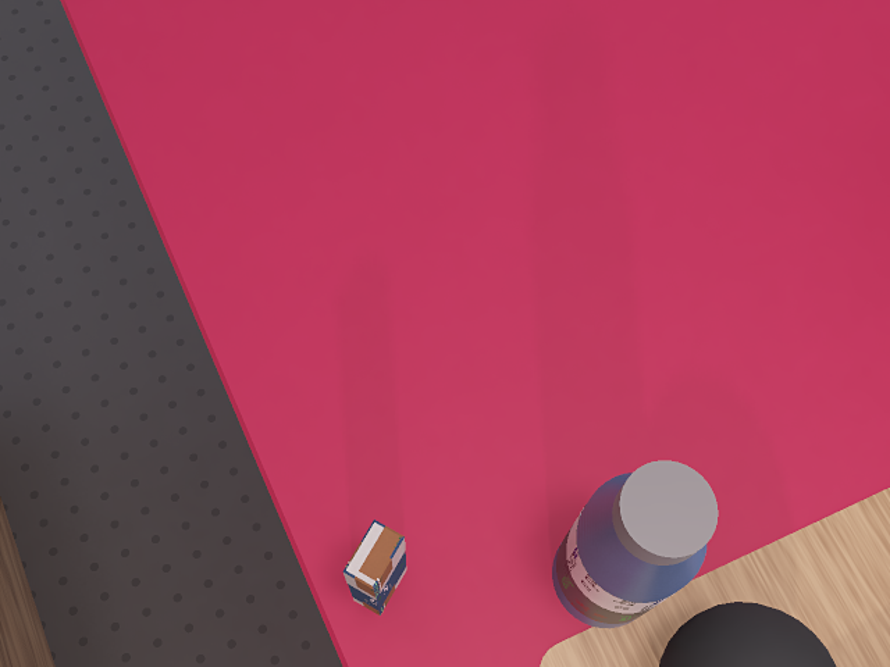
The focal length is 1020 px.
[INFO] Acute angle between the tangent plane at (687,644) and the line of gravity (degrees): 25°
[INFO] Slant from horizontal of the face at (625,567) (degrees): 71°
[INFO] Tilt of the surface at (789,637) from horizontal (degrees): 38°
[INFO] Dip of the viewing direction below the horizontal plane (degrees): 67°
